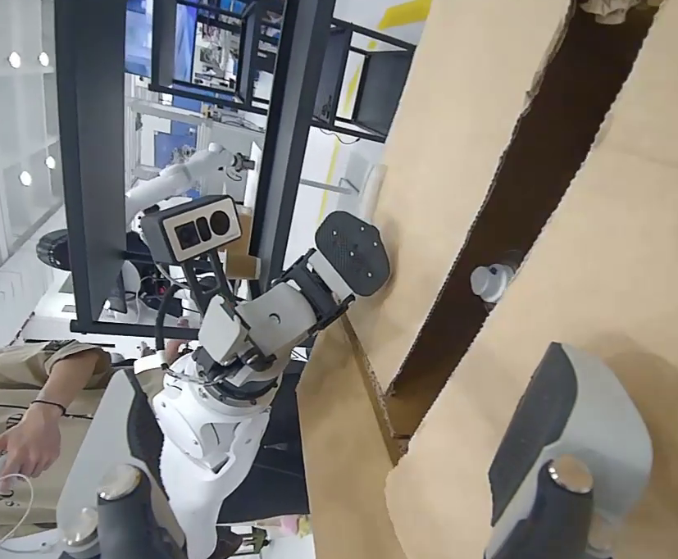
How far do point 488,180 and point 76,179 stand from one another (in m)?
0.640

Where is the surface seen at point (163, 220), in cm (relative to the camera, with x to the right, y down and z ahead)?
(-12.4, -3.8, 28.3)

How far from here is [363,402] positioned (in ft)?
0.890

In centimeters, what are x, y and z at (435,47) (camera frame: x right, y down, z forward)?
(5.5, -13.3, 23.9)

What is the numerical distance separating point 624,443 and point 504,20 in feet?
0.630

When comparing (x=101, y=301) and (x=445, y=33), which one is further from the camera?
(x=101, y=301)

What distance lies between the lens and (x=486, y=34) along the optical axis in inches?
7.78

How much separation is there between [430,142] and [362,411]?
181 millimetres

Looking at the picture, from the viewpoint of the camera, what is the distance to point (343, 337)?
326 mm

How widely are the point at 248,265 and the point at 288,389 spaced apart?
30.4 centimetres

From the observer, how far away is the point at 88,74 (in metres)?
0.598

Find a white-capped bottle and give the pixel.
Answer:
(490, 281)

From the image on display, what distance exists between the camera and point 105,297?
0.823 m

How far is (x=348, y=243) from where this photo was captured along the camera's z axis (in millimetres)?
275

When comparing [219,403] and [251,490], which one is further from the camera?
[251,490]

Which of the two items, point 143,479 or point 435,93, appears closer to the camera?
point 143,479

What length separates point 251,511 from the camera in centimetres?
77.5

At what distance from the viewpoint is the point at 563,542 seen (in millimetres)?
59
